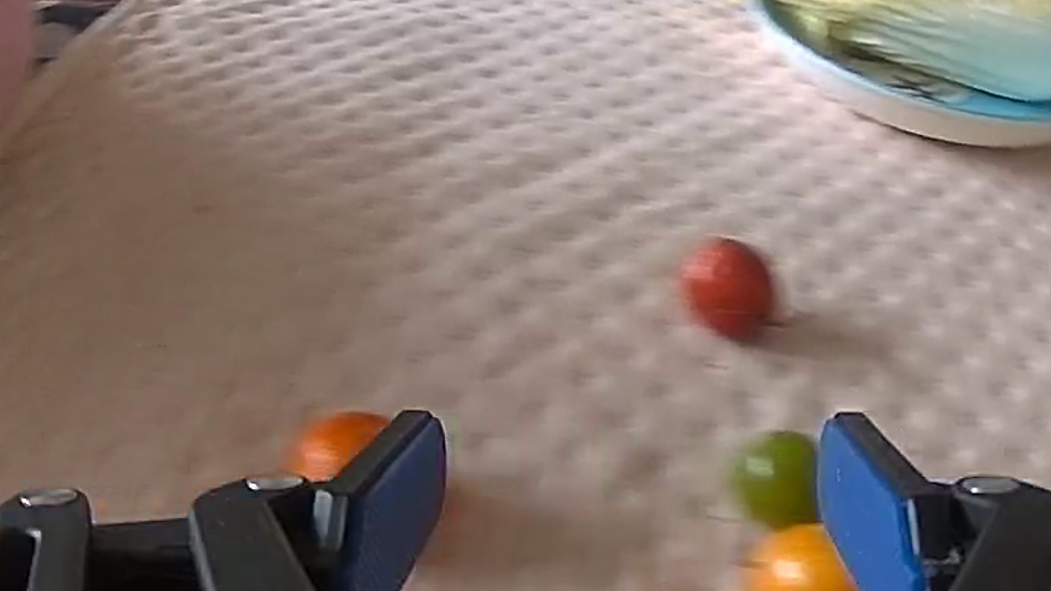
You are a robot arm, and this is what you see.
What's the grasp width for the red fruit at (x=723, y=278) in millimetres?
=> It's about 33 millimeters across.
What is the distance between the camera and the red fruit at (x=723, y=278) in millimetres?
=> The red fruit at (x=723, y=278) sits about 324 millimeters away.
